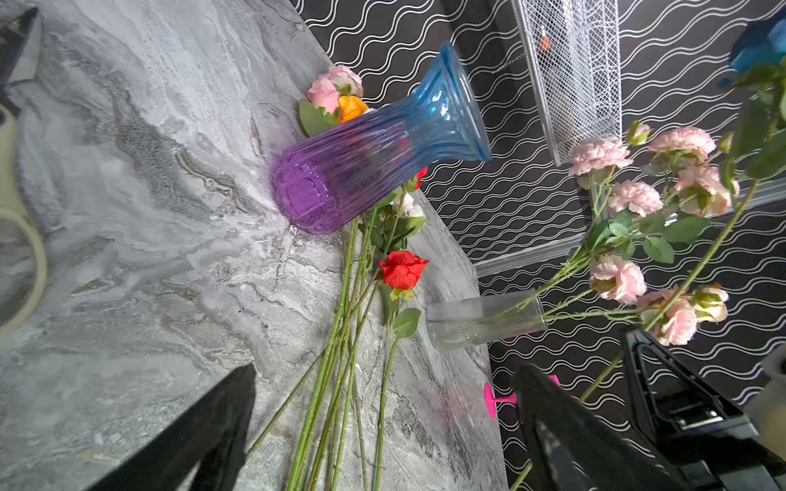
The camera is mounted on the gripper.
[request] Which is nearer to bumping into the top border of the picture: the red rose seen at (402, 268) or the vase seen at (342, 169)?
A: the vase
B: the red rose
[reply] A
[request] Suppose the image is mirrored top-to-bottom; is the vase then positioned lower in it than the red rose seen at (402, 268)?
A: yes
B: no
[reply] A
